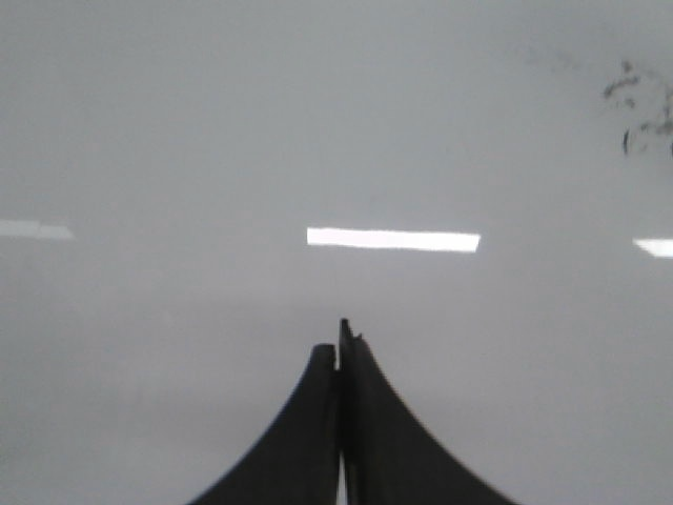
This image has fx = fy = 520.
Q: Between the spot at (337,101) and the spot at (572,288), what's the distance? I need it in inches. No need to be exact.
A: 7 in
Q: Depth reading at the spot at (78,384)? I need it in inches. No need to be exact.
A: 13 in
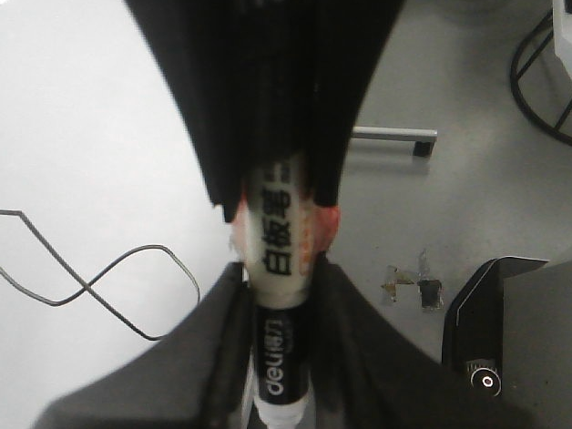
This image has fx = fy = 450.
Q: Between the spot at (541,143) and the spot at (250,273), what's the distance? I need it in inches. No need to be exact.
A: 50 in
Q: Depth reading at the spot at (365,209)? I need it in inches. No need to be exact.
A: 46 in
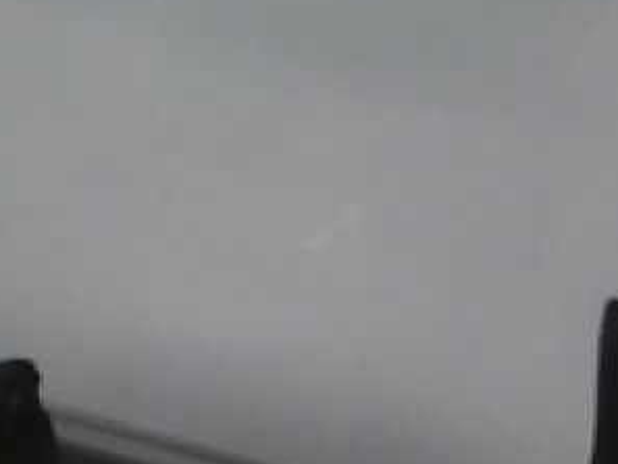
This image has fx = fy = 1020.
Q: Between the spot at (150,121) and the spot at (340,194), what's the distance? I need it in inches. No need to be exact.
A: 3 in
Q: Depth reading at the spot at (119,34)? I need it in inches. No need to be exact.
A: 13 in
